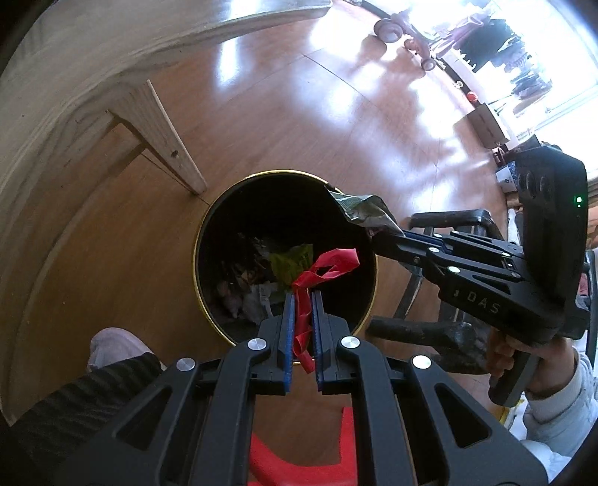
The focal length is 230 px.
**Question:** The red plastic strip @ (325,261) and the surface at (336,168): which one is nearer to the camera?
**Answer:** red plastic strip @ (325,261)

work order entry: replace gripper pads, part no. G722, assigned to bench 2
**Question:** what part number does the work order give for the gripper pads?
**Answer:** G722

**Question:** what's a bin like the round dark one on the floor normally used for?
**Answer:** it's used for throwing away trash.

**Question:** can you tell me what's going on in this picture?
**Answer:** a gripper's jaws hold a crumpled red strip over a round dark bin on a shiny wooden floor, while a person's hand holds another black gripper on the right.

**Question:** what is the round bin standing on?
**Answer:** it's standing on the brown wooden floor.

